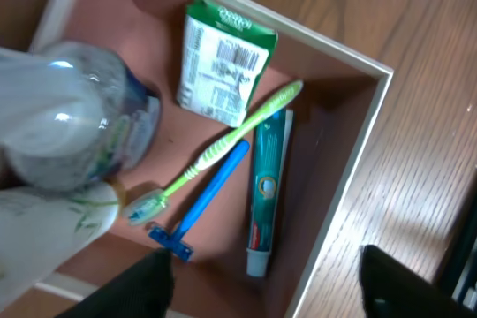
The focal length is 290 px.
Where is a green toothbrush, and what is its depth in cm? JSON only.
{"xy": [148, 206], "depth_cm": 23.2}
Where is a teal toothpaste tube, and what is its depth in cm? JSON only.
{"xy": [272, 131], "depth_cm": 24.9}
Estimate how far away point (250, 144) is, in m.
0.258
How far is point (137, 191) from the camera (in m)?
0.249
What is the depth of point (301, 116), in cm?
26.1
